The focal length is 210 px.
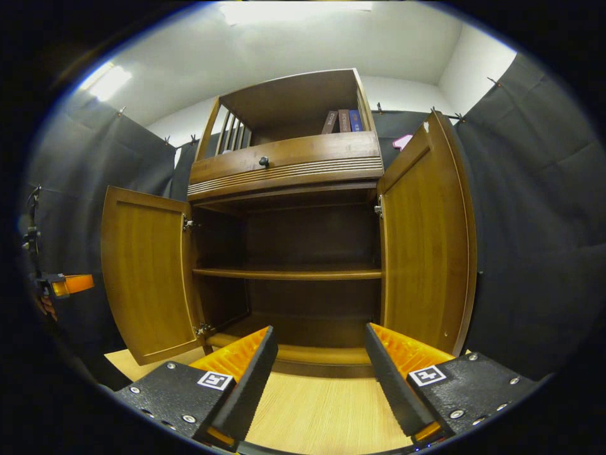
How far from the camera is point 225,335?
1.906 ft

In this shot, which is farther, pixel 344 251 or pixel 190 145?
pixel 190 145

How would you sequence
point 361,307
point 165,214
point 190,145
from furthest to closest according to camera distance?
point 190,145
point 361,307
point 165,214

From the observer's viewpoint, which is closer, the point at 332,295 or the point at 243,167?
the point at 243,167

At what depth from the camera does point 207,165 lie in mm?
572

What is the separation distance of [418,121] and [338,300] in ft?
4.152

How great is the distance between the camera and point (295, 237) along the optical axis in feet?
2.791

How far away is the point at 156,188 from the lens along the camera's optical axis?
1138 mm

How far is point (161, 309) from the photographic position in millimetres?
413

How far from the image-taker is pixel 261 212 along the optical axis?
894 millimetres

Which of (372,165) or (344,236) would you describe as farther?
(344,236)

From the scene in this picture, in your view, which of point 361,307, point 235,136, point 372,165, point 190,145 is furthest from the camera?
point 190,145

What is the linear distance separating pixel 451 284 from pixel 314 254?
0.679 metres

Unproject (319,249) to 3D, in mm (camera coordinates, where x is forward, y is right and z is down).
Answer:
(816, 66, 101)

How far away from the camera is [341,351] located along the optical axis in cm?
49.0

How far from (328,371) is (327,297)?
362mm

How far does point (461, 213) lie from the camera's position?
0.449 ft

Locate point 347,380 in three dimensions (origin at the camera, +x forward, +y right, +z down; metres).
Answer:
(0.428, 0.123, 0.523)

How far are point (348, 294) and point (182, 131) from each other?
233.7cm

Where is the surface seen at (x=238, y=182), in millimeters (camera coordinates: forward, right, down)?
(527, -179, -142)

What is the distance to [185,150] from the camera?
1.337 metres

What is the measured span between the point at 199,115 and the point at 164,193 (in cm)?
123.8

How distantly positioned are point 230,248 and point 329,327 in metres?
0.535
